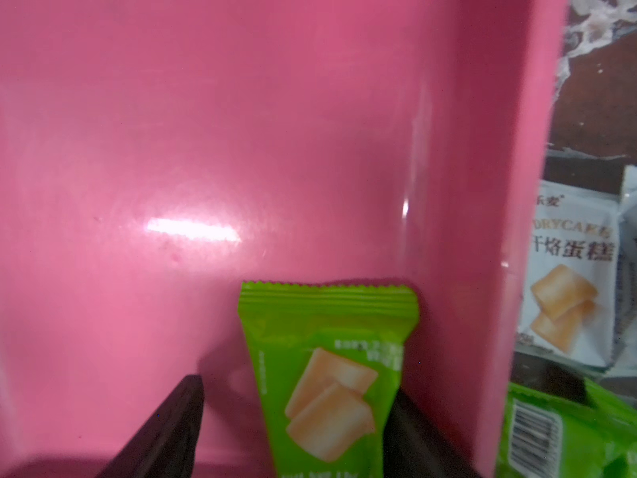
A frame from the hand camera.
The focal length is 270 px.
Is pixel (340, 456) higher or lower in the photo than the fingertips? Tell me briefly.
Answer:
In the photo, pixel (340, 456) appears lower than the fingertips.
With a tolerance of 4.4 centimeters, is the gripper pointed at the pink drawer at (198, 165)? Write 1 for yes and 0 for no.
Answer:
0
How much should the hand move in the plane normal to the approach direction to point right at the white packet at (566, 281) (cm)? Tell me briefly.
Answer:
Move the gripper 11.7 centimeters right and 2.2 centimeters up.
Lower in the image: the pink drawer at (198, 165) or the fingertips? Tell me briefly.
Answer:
In the image, the fingertips appear lower than the pink drawer at (198, 165).
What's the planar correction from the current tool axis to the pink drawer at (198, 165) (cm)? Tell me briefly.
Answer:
It's 2.7 centimeters left and 6.9 centimeters up.
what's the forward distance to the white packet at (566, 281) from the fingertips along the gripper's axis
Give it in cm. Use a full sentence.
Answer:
Depth-wise, along the approach, the white packet at (566, 281) lies in front of the fingers by 3.0 centimeters.
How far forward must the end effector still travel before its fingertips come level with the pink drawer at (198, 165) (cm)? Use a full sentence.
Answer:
Only counting the approach direction, the pink drawer at (198, 165) is forward of the fingertip plane by 1.9 centimeters.
